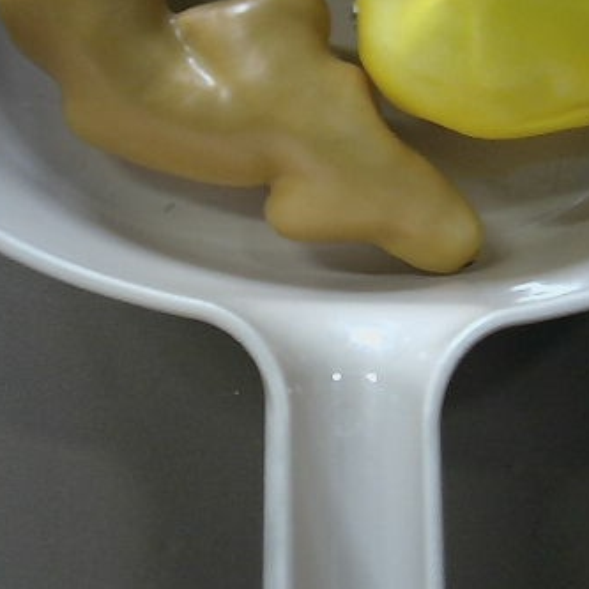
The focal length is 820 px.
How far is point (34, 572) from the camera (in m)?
0.214
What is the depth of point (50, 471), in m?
0.215
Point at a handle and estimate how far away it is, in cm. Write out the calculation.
Location: (352, 382)
Edge pixels: (266, 497), (439, 497)
Size in the image = 439 - 266 = 173 px
Real size ≈ 2.8 cm
Depth = focal length · real size / size in the image = 820 · 2.8 / 173 = 13.3 cm
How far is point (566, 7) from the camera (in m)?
0.161
